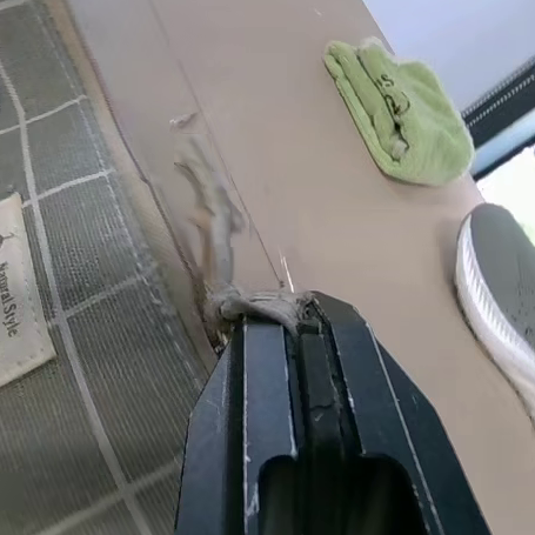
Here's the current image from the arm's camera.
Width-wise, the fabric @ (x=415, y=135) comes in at eighty-four millimetres.
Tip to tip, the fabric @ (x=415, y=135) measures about one hundred thirty-eight millimetres.
